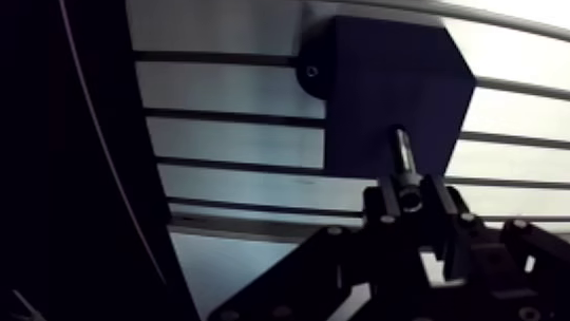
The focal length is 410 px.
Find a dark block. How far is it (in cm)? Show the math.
Position in the image: (395, 77)
Edges: (326, 97), (471, 97)
Apparent size = 471 − 326 = 145 px
Actual size ≈ 7.6 cm
Distance = focal length × actual size / apparent size = 410 × 7.6 / 145 = 21.5 cm
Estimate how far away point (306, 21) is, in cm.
25.0
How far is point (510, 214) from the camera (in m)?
0.377
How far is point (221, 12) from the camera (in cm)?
24.3
